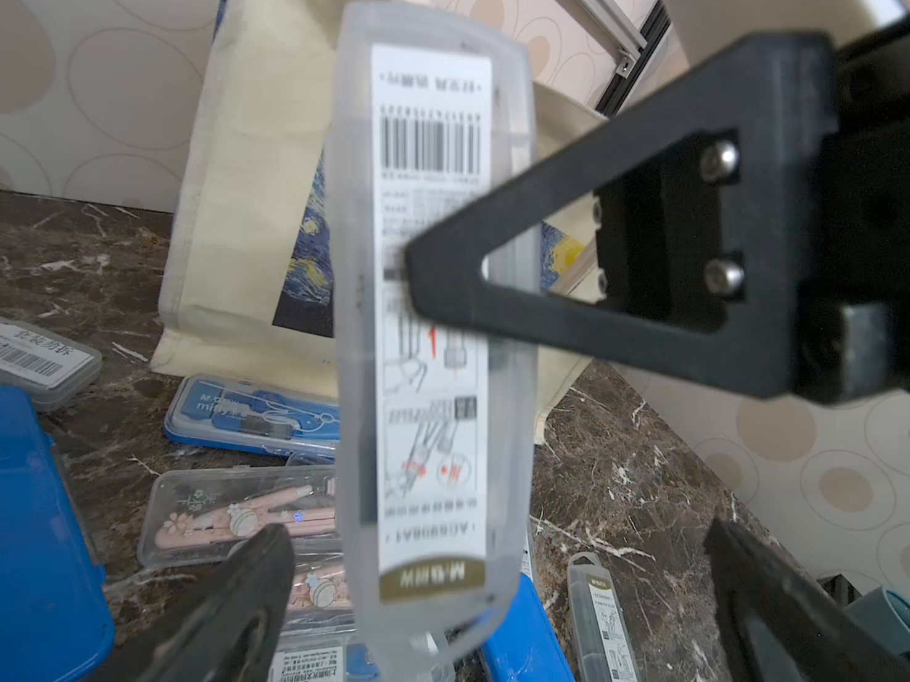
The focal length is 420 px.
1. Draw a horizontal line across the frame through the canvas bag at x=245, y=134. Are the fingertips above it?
No.
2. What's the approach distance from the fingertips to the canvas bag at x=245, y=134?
18.2 centimetres.
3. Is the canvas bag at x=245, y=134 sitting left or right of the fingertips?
Left.
